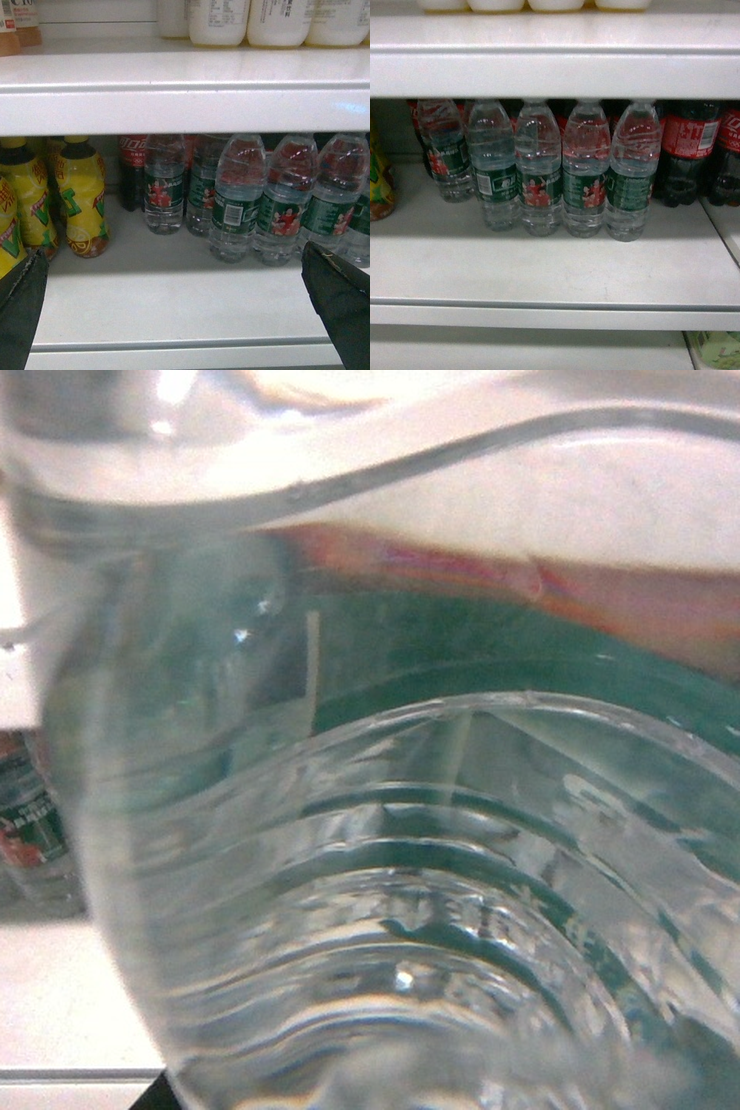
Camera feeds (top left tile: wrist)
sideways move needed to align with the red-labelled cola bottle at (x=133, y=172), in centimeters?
Left 2.7 cm
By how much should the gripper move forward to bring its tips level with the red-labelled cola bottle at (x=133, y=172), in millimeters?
399 mm
